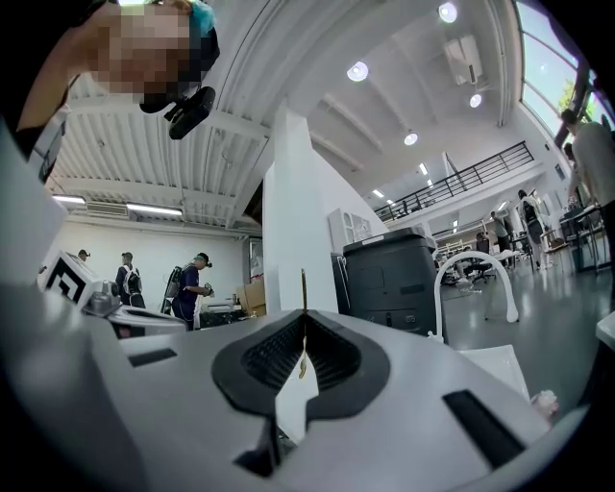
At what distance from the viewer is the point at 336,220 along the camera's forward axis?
7.487 feet

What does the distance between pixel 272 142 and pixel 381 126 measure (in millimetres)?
5376

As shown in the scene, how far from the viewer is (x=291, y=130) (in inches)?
39.19

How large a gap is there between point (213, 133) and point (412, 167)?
6.22 metres

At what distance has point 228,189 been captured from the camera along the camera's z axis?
2500 millimetres

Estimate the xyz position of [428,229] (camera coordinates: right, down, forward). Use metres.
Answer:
(4.194, -0.453, 4.146)

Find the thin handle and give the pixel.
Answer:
(304,288)

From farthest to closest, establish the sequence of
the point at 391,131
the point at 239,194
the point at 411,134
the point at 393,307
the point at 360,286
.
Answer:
the point at 391,131 → the point at 411,134 → the point at 239,194 → the point at 360,286 → the point at 393,307

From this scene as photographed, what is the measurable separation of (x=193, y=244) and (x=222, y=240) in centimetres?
74.2

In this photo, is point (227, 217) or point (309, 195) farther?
point (227, 217)

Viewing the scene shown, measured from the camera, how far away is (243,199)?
2523 millimetres

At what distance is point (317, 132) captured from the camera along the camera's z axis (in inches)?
179.28

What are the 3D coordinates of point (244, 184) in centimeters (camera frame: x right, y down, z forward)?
(-99.2, -93.6, 213.7)

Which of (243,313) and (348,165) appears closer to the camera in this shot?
(243,313)

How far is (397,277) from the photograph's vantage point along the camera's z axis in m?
0.70

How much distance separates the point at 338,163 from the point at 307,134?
5.43 m

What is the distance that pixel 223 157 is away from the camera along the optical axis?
5.719 feet

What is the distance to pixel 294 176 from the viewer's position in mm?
853
